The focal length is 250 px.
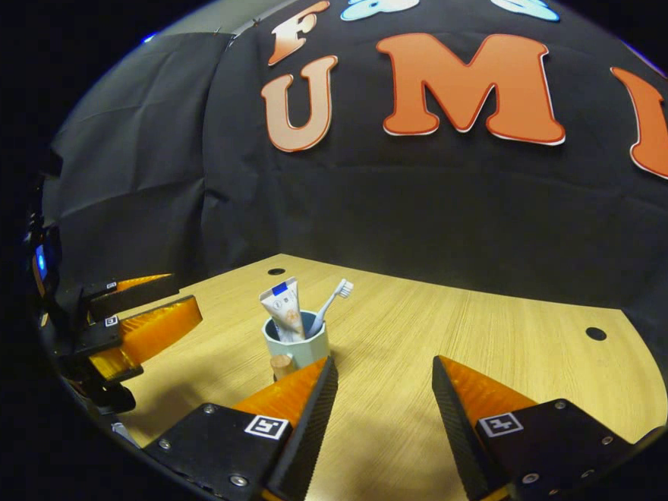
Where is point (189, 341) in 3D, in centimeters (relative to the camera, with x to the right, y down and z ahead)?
(-29.1, 19.0, 37.8)

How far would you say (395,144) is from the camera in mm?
461

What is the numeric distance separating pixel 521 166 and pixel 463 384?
17.71 inches

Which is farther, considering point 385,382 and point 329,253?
point 329,253

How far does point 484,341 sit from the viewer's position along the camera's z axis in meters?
0.334

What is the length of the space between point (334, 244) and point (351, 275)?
4.54 inches

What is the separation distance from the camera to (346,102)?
471 mm

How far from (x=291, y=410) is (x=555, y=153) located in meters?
0.540

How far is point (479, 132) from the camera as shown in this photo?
348 mm

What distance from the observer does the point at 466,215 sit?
0.445m

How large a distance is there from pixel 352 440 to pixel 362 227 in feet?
1.716

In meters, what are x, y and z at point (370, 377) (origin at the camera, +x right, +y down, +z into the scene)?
(0.043, 0.203, 0.297)

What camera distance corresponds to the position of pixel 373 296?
21.29 inches

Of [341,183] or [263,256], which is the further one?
[263,256]

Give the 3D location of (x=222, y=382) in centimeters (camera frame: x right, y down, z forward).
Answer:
(-17.8, 21.4, 28.4)

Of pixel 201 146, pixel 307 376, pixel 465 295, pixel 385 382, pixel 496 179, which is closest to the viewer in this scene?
pixel 307 376

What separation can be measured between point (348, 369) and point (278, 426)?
11.05 inches

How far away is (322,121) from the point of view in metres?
0.528

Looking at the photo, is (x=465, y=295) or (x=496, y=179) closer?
(x=496, y=179)

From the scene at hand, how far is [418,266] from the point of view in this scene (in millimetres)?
567

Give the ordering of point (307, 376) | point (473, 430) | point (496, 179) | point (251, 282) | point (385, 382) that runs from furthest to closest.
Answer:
point (251, 282), point (496, 179), point (385, 382), point (307, 376), point (473, 430)

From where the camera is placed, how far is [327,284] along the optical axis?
61.5 centimetres

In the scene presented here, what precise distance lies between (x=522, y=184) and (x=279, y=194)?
648 mm
